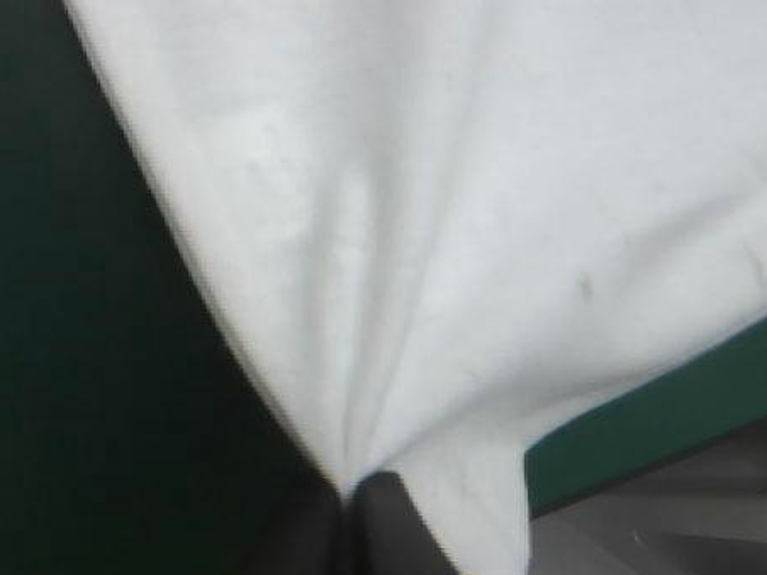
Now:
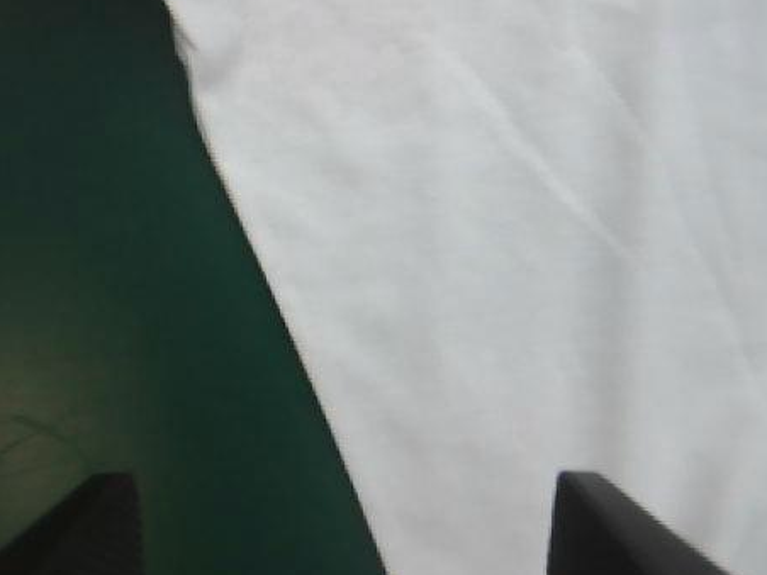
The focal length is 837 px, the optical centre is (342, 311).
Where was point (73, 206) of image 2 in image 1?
out of view
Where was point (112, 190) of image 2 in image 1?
out of view
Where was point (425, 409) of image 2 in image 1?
out of view
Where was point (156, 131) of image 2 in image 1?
out of view
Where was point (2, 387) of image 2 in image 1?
out of view
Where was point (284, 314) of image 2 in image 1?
out of view
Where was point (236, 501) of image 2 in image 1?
out of view
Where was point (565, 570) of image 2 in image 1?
on the gripper
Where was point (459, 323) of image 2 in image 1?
out of view
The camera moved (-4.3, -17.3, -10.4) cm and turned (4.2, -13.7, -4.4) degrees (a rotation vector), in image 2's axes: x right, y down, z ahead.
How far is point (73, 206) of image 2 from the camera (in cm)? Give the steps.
In image 1: out of view, so can't triangulate
Depth by eye ≈ 25.0 cm
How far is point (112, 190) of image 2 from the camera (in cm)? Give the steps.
In image 1: out of view, so can't triangulate
Depth by eye ≈ 24.9 cm
